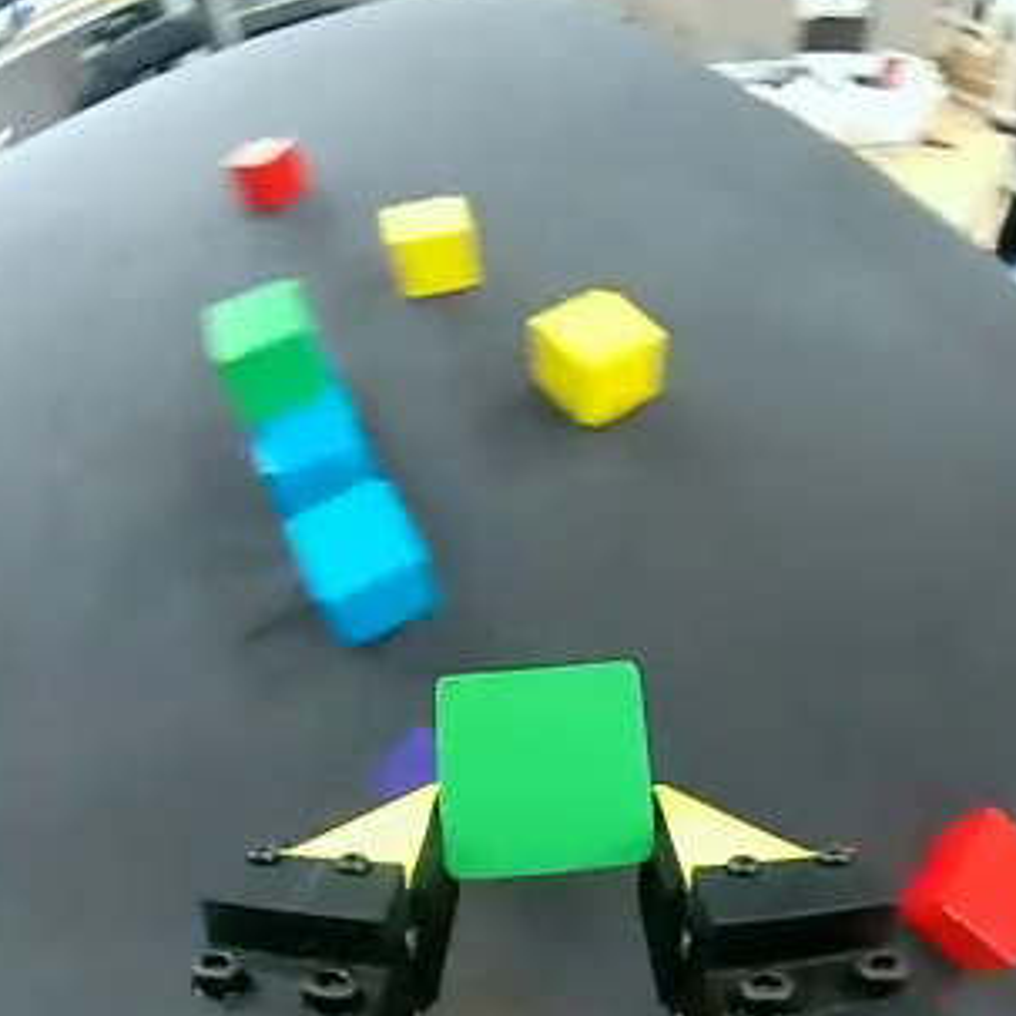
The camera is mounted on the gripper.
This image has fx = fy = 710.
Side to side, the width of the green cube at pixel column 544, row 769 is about 3.1 centimetres.
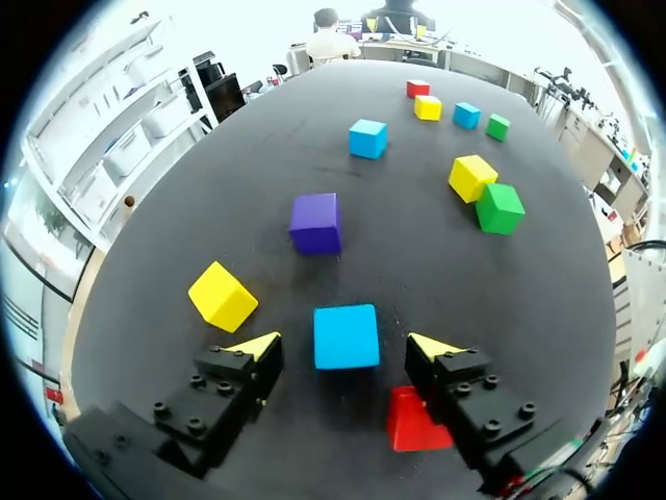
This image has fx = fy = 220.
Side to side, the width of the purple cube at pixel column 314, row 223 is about 3.2 centimetres.
